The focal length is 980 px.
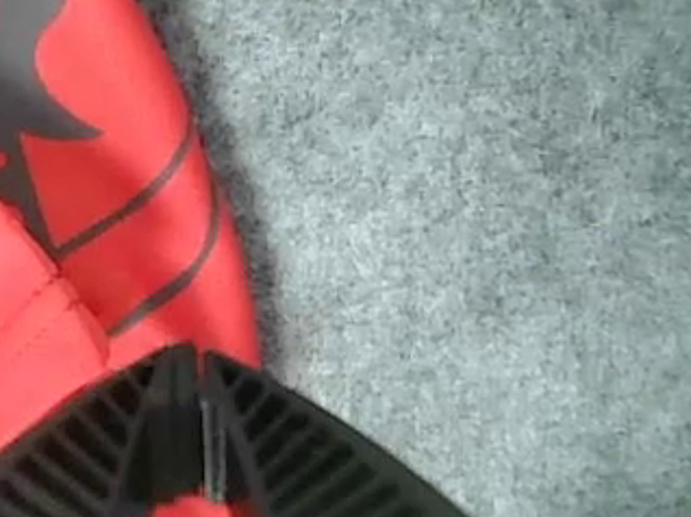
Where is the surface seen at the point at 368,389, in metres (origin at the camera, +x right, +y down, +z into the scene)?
(0.005, 0.032, 0.245)

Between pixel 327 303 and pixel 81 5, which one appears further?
pixel 327 303

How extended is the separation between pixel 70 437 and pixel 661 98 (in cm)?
16.7

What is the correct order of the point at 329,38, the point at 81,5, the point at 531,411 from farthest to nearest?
the point at 531,411
the point at 329,38
the point at 81,5

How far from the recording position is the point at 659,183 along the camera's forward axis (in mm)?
233

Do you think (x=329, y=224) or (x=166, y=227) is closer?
(x=166, y=227)

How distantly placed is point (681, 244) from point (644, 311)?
0.018 m

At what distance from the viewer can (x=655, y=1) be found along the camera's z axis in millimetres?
221

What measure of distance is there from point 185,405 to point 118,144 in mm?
101

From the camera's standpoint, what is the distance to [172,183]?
0.206 metres

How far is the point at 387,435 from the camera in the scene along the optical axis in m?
0.249

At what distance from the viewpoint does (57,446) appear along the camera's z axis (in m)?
0.102

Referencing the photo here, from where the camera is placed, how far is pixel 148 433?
0.110m

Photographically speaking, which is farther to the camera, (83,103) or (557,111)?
(557,111)

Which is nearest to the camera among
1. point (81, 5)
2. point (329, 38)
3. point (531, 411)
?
point (81, 5)

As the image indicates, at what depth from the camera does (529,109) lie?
226mm

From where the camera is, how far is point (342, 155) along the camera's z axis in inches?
8.95

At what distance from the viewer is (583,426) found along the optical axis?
0.822 ft

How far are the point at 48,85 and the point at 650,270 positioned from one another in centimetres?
14.4

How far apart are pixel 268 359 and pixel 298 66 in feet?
0.236

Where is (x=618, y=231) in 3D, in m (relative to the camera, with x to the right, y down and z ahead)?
(0.063, -0.007, 0.236)

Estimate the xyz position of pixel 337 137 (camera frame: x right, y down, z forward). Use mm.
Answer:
(-2, -28, 226)

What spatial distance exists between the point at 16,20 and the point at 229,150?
5.8 centimetres
